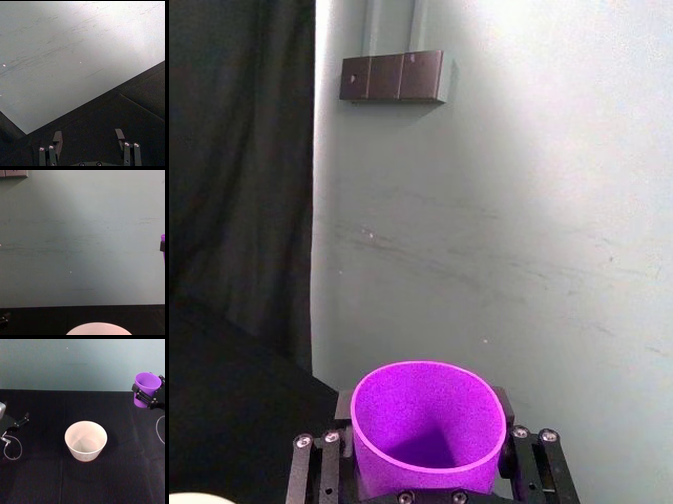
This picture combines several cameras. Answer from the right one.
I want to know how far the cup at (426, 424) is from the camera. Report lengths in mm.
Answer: About 161 mm
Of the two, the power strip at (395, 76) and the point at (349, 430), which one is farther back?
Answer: The power strip at (395, 76)
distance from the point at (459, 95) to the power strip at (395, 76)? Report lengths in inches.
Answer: About 6 in
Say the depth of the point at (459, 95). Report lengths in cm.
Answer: About 78 cm
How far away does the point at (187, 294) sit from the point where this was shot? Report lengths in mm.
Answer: About 893 mm
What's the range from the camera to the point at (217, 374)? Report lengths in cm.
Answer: About 60 cm
